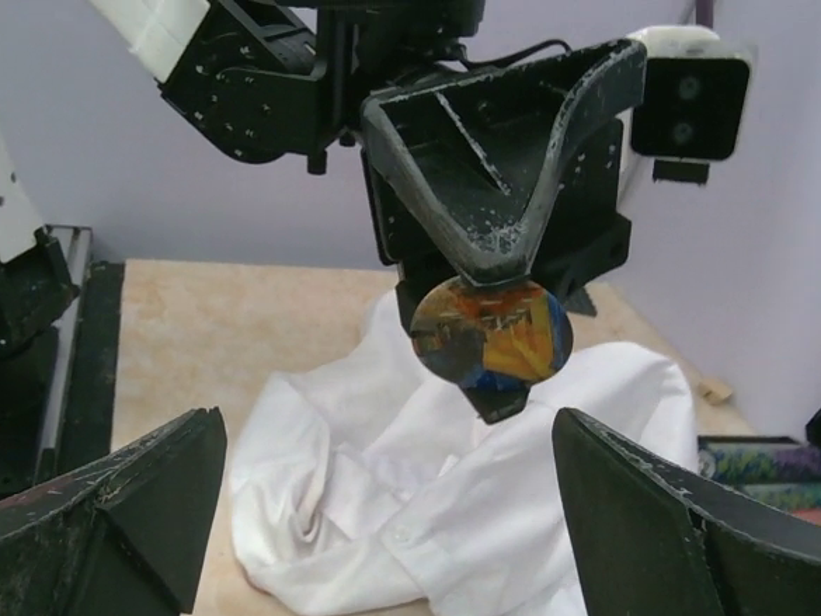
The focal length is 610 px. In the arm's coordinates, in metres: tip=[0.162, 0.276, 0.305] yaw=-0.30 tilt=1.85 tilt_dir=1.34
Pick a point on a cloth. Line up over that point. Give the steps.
Cloth: at (340, 519)
Spot straight below the gripper: below the picture
Offset right in the picture: about 0.030 m
Offset up in the picture: about 0.187 m
Picture right, in the arm's axes = (cos(yaw), sin(yaw)) = (cos(-0.30), sin(-0.30)) = (0.955, -0.296)
Picture up, in the arm's axes = (-sin(yaw), cos(yaw)) = (0.296, 0.955)
Move = offset right * picture right + offset up * picture up = 0.030 * (0.955, -0.296) + 0.187 * (0.296, 0.955) = (0.084, 0.170) m
Goal = tip + move = (0.162, 0.276) + (0.084, 0.170) = (0.246, 0.446) m
Distance to move = sqrt(0.084^2 + 0.170^2) = 0.190 m
Lined up before moving (within 0.02 m)? 0.190 >= 0.02, so no
